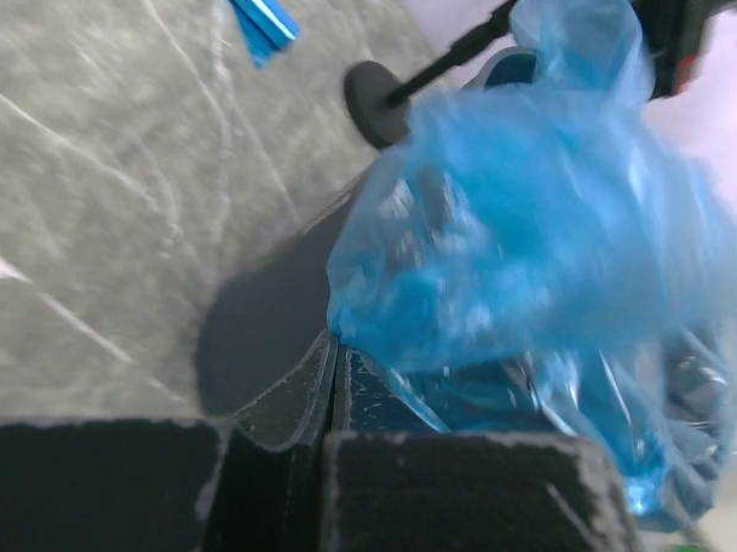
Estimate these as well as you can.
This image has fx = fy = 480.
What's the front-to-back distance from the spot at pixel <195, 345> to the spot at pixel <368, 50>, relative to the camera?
Around 24.6 cm, I think.
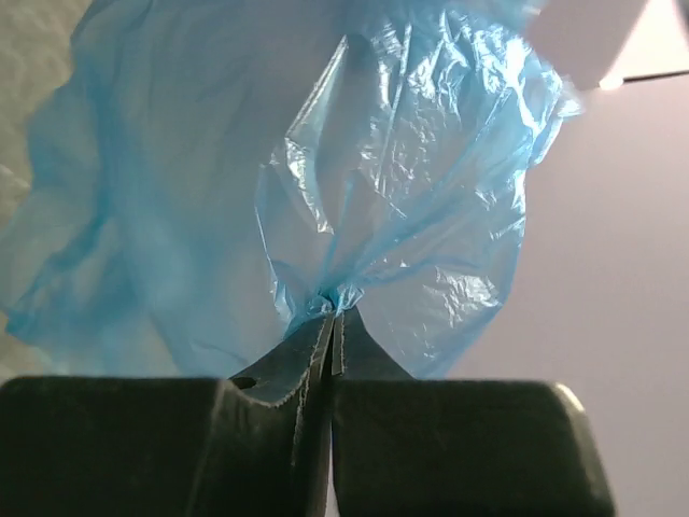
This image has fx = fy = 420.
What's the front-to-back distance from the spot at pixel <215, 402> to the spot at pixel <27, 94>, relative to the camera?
Around 33.7 cm, I think.
